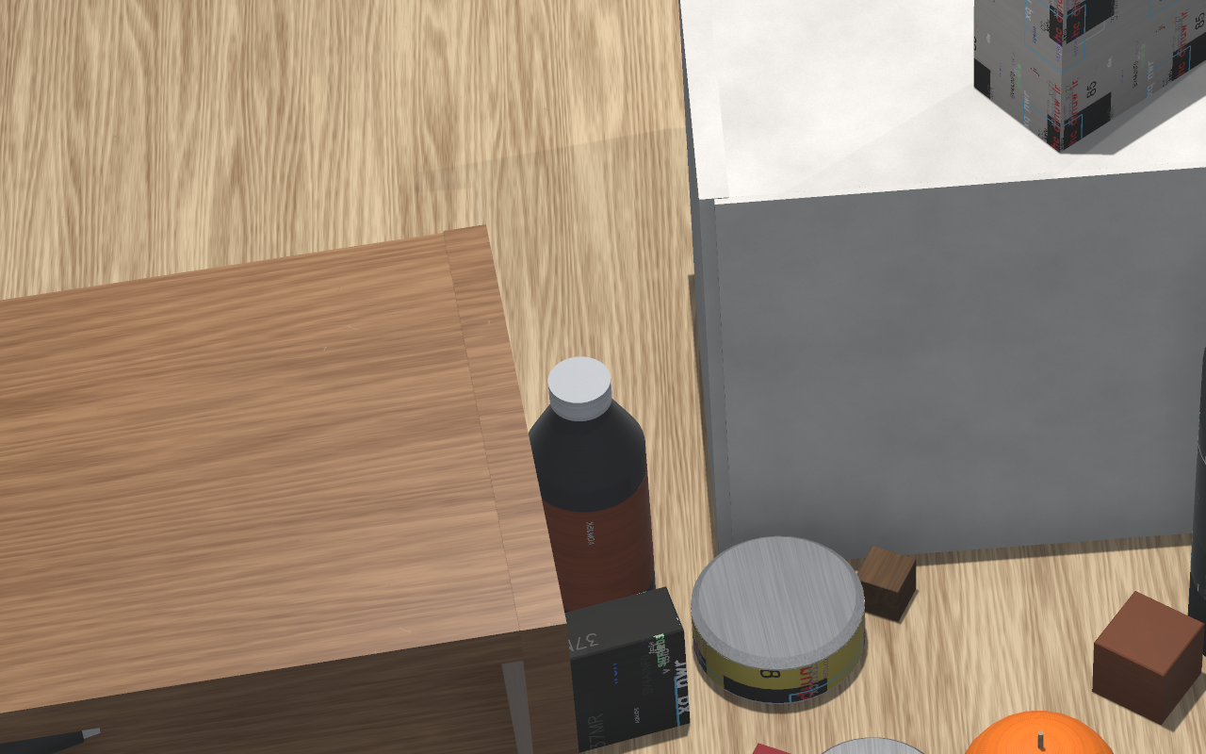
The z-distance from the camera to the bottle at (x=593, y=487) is 2.2 metres.
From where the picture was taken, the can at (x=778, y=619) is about 2.2 metres away.
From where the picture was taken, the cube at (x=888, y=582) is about 2.3 metres away.
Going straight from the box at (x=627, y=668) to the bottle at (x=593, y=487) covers 0.1 metres.
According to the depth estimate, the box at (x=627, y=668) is 2.2 metres from the camera.
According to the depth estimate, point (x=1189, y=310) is 2.2 metres from the camera.
